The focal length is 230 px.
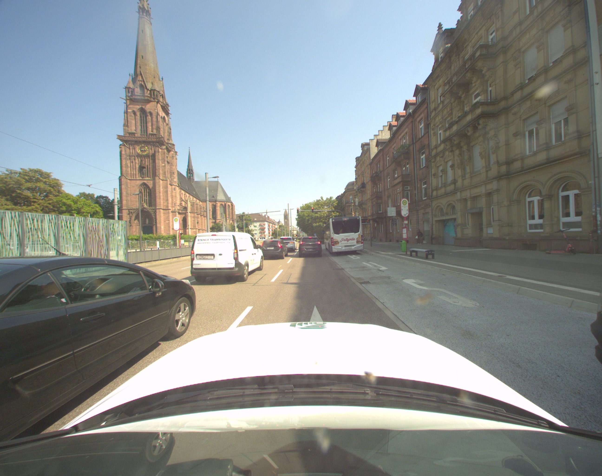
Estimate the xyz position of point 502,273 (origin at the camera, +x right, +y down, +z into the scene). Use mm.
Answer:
(5868, 1086, 6703)

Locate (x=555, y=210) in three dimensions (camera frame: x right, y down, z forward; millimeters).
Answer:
(13750, -1436, 12384)

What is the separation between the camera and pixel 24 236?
28.5ft

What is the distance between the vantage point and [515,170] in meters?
14.2

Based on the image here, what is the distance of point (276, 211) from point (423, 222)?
65.9 ft

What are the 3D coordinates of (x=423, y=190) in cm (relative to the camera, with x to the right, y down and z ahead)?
(1370, -530, 2614)

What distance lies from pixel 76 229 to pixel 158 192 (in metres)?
66.7

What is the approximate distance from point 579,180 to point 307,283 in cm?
1444

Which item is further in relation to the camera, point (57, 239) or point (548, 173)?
point (548, 173)

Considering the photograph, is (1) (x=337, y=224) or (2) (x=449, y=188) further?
(2) (x=449, y=188)

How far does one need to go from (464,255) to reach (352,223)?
7.45 meters

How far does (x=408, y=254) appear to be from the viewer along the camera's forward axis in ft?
46.9

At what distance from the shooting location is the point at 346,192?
244ft

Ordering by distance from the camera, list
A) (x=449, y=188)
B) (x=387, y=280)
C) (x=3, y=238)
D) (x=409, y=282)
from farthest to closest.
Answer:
(x=449, y=188) > (x=3, y=238) > (x=387, y=280) > (x=409, y=282)

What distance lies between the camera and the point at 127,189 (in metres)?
66.8

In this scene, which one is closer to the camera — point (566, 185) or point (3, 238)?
point (3, 238)

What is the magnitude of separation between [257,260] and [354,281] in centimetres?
452

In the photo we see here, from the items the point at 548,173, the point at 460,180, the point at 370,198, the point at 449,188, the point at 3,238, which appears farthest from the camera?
the point at 370,198

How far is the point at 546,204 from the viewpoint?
1263 cm

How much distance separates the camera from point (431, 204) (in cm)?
2400

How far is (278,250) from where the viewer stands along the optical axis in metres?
15.9

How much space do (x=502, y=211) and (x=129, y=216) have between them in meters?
82.8

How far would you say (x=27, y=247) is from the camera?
8728 millimetres
